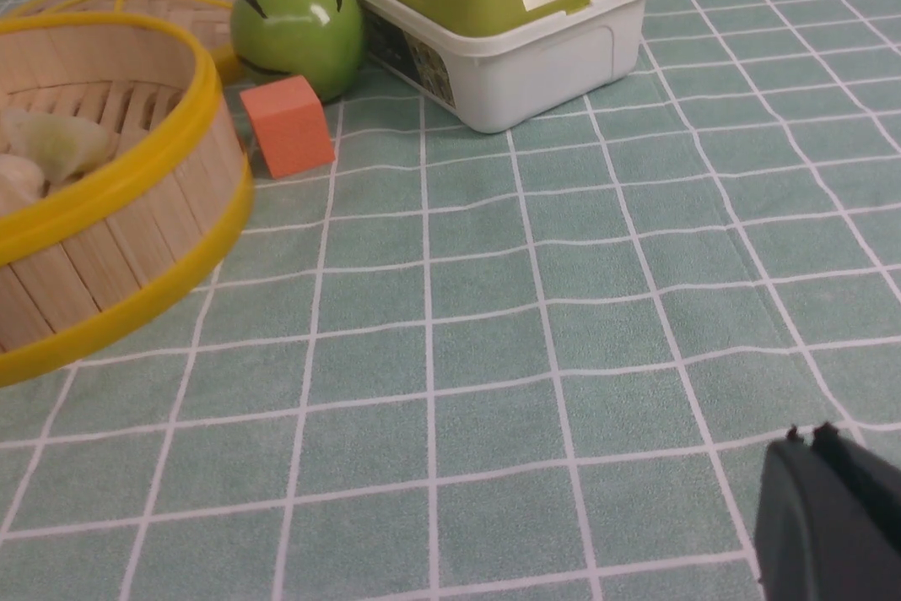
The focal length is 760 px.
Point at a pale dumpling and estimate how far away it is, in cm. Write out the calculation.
Position in the image: (70, 146)
Edges: (50, 182), (60, 116)
Apparent span = sqrt((60 - 50)^2 + (182 - 116)^2) = 67 px
True span: about 3.1 cm
Depth = focal length * true span / apparent span = 760 * 3.1 / 67 = 35.2 cm
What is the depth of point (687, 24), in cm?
50.0
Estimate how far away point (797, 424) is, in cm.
26.4
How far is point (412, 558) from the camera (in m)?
0.24
